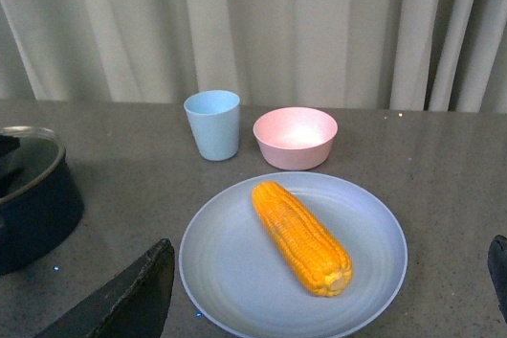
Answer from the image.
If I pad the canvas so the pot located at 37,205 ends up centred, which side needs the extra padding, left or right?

Left.

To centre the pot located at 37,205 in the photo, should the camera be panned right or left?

Left.

